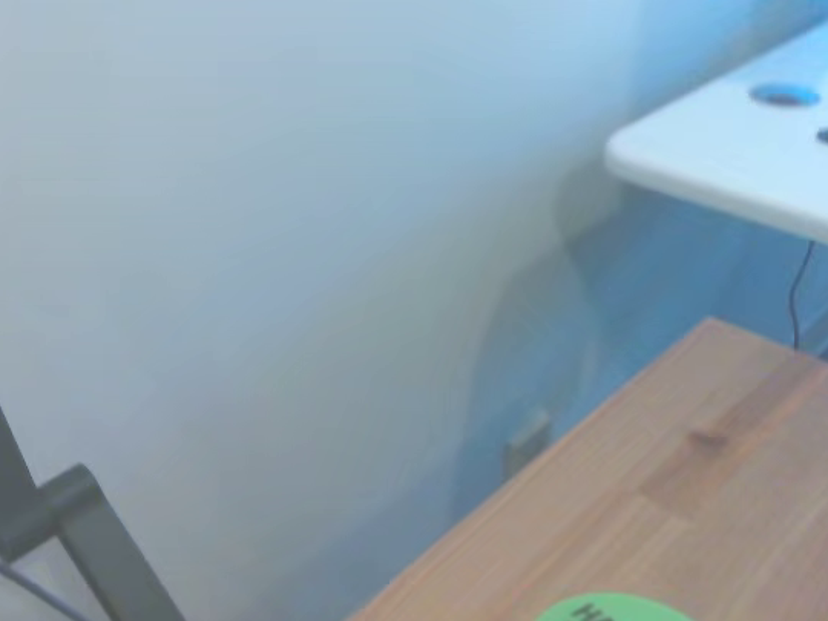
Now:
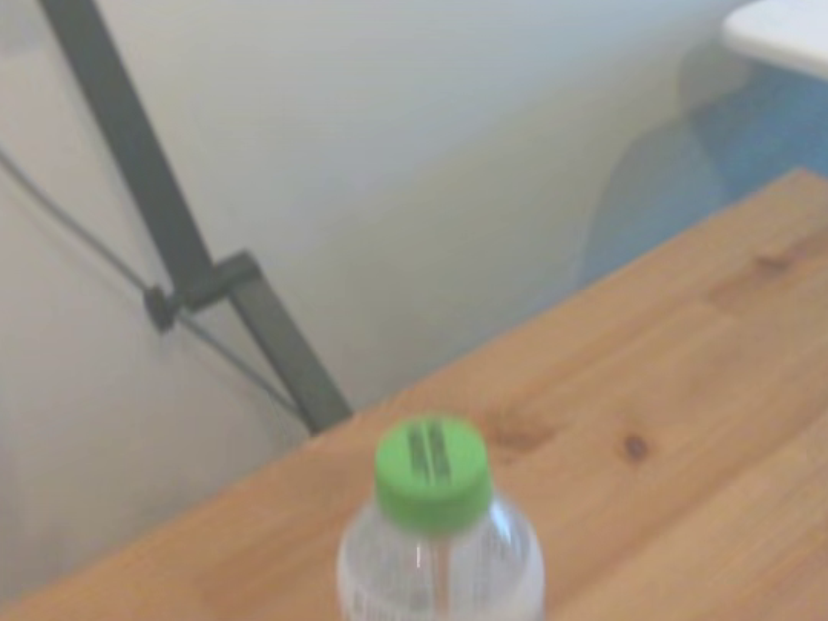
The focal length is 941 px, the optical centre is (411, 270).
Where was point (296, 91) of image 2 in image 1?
[158, 224]
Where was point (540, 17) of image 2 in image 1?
[426, 141]
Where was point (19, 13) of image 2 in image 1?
out of view
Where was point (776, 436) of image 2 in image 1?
out of view
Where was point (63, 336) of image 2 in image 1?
out of view
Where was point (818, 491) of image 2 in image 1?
out of view
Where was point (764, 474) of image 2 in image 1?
out of view
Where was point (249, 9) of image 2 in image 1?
[101, 133]
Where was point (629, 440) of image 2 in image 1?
out of view
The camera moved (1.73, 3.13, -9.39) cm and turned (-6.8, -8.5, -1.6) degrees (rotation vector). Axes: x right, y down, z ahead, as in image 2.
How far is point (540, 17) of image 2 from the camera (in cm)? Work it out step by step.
Match in image 1: (426, 141)
Lens distortion: small
Without the rotation = (426, 141) rotated by (6.8, 8.5, 1.6) degrees = (575, 24)
Disparity in x = 575 − 540 = 35 px
Pixels from centre = 575 − 411 = 164 px
Depth = (focal length × move right − pixels from centre × move ahead) ÷ disparity = (941 × 1.73 − 164 × (-9.39)) ÷ 35 = (1627.93 − (-1539.96)) ÷ 35 = 3167.89 ÷ 35 = 90.5 cm
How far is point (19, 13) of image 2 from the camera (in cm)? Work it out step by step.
Match in image 1: out of view, so can't triangulate
Depth by eye ≈ 64.0 cm
